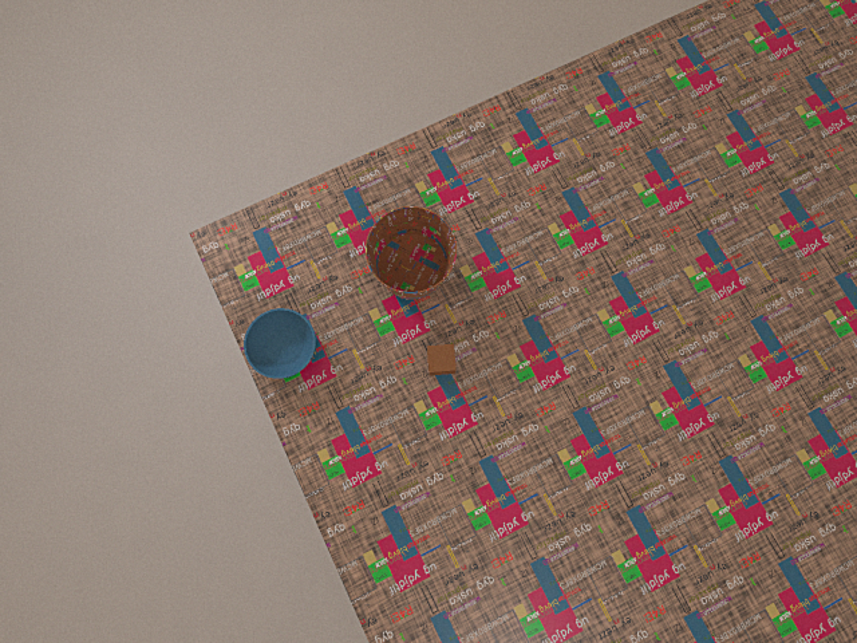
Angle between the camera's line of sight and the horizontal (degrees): 78°
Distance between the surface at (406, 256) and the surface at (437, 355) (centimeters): 16.9 centimeters
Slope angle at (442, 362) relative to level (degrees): 0°
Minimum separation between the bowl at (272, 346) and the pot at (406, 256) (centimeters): 11.7 centimeters
